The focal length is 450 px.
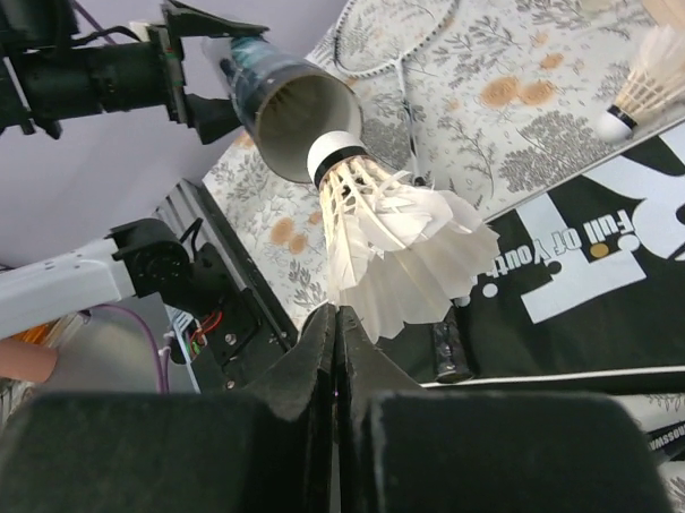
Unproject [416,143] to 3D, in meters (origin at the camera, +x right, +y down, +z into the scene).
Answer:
(0.084, -0.129, 0.505)

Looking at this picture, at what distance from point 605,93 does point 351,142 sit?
0.331 meters

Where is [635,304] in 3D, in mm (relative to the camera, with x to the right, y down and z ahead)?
(202, 33, 304)

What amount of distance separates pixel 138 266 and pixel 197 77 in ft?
1.273

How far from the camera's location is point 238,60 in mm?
340

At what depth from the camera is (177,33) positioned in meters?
0.363

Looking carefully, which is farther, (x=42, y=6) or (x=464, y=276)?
(x=42, y=6)

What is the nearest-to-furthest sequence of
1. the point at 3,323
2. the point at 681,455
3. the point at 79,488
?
the point at 79,488 → the point at 681,455 → the point at 3,323

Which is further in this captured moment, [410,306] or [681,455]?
[681,455]

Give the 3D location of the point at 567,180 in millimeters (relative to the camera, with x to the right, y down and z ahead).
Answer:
(188, -63, 370)

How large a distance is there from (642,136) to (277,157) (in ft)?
0.976

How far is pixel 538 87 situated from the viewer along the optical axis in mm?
442

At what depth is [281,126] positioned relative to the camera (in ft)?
0.899

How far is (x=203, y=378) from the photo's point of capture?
1.782 feet

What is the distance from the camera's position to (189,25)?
36.4 cm

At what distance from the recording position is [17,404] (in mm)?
804

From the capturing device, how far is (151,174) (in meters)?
0.773

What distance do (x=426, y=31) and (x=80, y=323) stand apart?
0.752 metres

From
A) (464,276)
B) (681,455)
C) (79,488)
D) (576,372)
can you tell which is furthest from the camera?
(576,372)

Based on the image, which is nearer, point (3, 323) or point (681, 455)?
point (681, 455)

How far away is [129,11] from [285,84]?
51.0 cm

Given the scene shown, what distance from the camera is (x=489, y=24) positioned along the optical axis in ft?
1.700

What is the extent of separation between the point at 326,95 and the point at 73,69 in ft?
0.815
